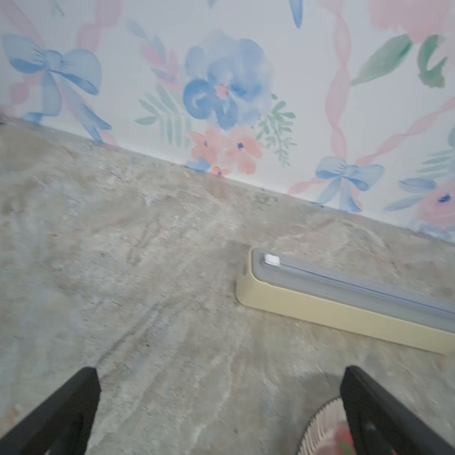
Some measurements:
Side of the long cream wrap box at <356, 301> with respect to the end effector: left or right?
right
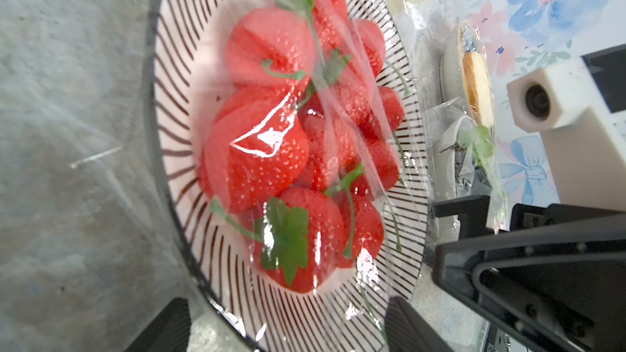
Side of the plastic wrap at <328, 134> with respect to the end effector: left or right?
right
